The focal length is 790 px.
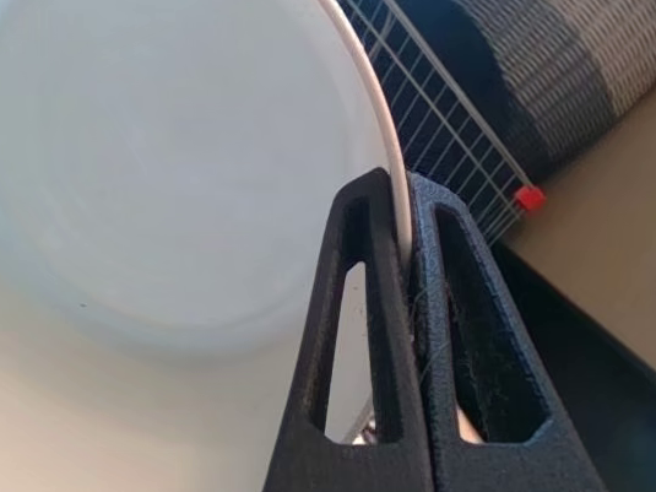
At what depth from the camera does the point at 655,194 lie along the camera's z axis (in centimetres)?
102.9

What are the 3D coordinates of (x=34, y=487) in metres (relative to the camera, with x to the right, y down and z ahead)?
(-0.054, 0.044, 0.146)

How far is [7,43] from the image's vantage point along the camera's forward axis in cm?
15.3

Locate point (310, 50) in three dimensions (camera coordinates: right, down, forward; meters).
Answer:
(-0.003, -0.034, 0.138)

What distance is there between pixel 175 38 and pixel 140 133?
2.2 cm

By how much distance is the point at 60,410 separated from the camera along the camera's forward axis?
0.516 ft

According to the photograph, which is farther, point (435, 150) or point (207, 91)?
point (435, 150)

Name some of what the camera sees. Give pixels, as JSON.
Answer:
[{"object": "wire rack", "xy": [426, 119]}]

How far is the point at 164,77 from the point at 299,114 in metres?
0.028

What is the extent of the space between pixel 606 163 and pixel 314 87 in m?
1.062

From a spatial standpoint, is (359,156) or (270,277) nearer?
(359,156)

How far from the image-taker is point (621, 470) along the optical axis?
0.876 meters

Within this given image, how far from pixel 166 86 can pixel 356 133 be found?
41mm

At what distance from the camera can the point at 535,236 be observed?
1159 millimetres

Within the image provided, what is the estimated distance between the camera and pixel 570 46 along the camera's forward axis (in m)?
1.047

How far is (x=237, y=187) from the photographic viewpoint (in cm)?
15.7

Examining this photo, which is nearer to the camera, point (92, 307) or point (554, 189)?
point (92, 307)

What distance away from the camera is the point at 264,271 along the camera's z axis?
162 mm
